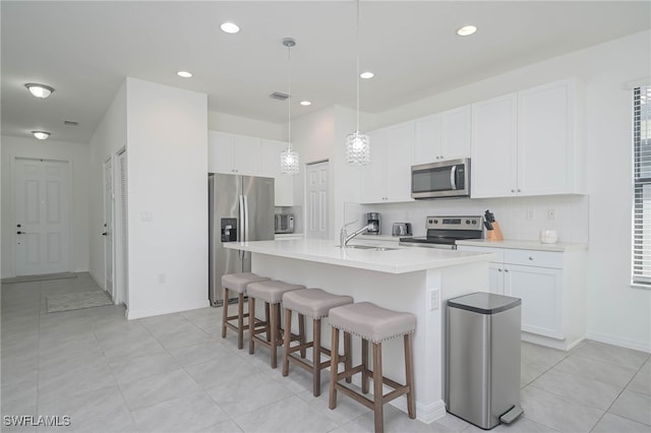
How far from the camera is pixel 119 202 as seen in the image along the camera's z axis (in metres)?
4.73

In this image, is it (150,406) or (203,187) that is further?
(203,187)

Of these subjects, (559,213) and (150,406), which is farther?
(559,213)

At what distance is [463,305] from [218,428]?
1525 mm

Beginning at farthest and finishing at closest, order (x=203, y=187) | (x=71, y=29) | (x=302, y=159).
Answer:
(x=302, y=159) → (x=203, y=187) → (x=71, y=29)

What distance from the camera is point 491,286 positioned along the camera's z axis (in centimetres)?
353

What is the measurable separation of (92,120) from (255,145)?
2795mm

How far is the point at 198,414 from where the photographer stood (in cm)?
212

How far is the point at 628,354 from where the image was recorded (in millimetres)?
2990

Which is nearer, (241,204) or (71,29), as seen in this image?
(71,29)

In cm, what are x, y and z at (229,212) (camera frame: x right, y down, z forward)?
(-128, -5, 480)

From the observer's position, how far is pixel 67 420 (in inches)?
81.0

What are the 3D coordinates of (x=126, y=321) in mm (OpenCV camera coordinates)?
(-2203, 1166, 3980)

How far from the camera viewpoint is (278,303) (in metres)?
2.84

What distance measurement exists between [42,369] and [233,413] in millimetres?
1753

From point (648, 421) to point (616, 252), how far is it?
1.66m

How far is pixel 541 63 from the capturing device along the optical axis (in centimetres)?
369

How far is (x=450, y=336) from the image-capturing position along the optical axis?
2100 mm

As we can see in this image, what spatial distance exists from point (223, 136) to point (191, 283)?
2139 mm

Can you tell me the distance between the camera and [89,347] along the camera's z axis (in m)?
3.22

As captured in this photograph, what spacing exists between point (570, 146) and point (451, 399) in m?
2.53

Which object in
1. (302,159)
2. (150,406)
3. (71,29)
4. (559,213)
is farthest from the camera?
(302,159)

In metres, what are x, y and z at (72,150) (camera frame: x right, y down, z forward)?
(-5.25, -1.36, 7.46)
